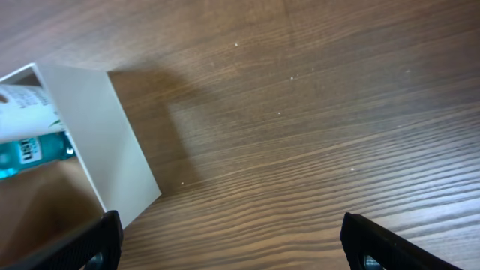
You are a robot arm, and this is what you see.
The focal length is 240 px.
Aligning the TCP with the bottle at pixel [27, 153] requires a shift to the left.
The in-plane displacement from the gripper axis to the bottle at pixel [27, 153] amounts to 22.6 cm left and 5.4 cm down.
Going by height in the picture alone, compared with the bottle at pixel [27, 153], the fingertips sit lower.
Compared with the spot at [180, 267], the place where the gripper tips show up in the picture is higher.
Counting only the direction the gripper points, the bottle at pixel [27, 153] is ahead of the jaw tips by 15.3 cm.
